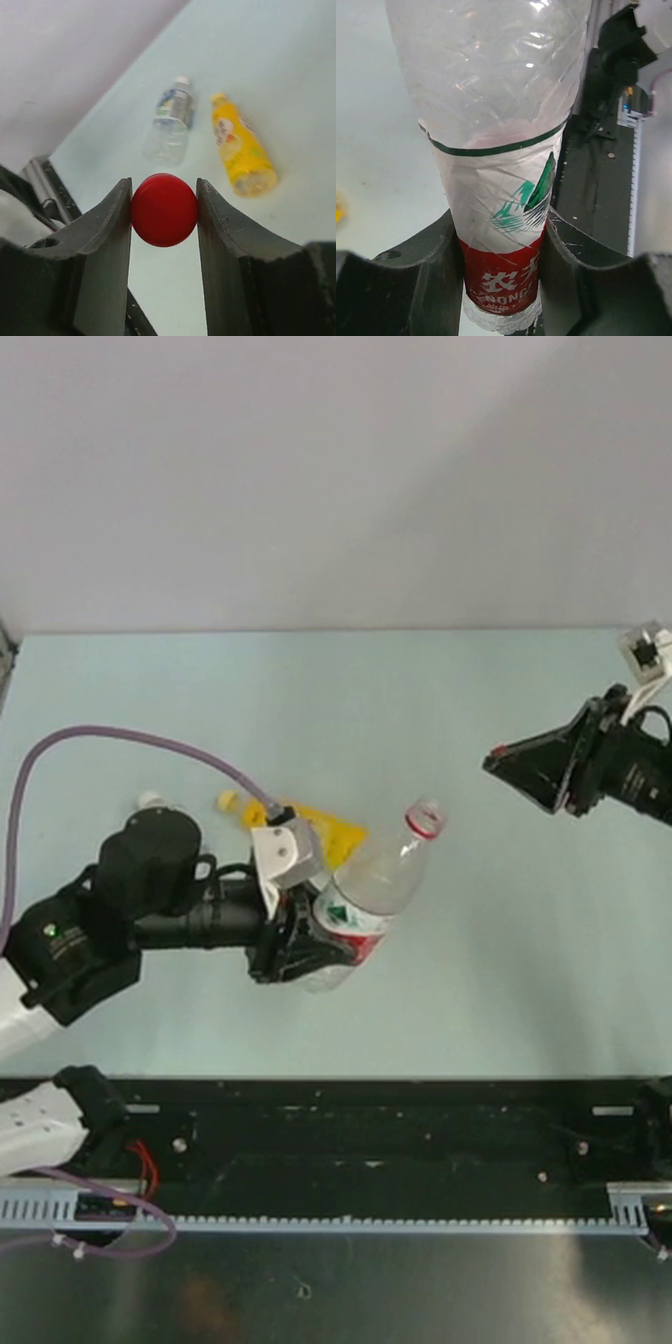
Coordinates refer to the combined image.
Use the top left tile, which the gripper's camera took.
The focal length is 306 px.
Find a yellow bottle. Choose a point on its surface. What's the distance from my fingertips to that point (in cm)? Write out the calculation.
Where the fingertips would meet: pixel (165, 185), depth ≈ 14.9 cm
Yellow bottle: pixel (242, 145), depth ≈ 46.5 cm
Ahead = object depth - fingertip depth = 46.5 - 14.9 = 31.6 cm
Right of the fingertips ≈ 11.5 cm
Down from the fingertips ≈ -2.5 cm
Straight-line distance = √(ahead² + right² + down²) = √(31.6² + 11.5² + (-2.5)²) = 33.7 cm
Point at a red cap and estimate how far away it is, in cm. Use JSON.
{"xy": [163, 210], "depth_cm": 13.0}
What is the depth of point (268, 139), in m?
0.521
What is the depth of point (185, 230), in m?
0.130
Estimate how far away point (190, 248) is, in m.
0.499
